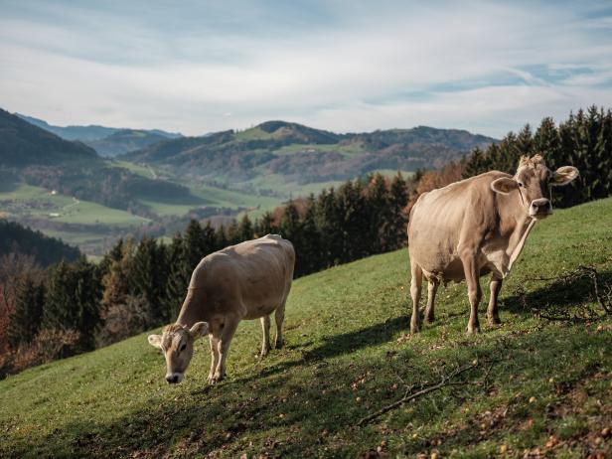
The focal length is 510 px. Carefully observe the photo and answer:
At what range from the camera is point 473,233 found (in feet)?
46.5

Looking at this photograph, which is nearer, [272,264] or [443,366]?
[443,366]

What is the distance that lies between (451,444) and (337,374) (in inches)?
215

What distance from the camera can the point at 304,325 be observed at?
79.9 ft

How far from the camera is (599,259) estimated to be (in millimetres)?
18984

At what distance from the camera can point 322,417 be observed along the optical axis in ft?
37.6

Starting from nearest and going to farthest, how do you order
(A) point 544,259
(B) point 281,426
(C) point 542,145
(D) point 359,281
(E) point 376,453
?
(E) point 376,453 → (B) point 281,426 → (A) point 544,259 → (D) point 359,281 → (C) point 542,145

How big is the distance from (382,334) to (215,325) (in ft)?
19.7

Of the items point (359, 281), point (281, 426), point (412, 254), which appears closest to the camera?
point (281, 426)

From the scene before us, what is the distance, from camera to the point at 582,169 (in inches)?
2422

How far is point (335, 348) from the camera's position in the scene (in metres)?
18.3

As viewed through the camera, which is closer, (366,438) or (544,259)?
(366,438)

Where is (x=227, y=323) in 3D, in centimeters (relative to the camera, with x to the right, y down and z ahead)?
(-256, 305, 1667)

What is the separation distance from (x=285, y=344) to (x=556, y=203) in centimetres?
5213

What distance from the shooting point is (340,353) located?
57.1 feet

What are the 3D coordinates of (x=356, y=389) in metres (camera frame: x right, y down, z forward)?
(1.21, 3.86, 12.34)

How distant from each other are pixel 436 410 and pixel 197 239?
231 feet

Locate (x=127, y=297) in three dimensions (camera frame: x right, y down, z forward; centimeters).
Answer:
(-2499, 954, 7194)

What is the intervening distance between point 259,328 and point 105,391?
26.1ft

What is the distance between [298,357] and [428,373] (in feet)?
23.2

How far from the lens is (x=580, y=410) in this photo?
823 centimetres

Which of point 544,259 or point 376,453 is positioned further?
point 544,259

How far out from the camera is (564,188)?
5972 cm
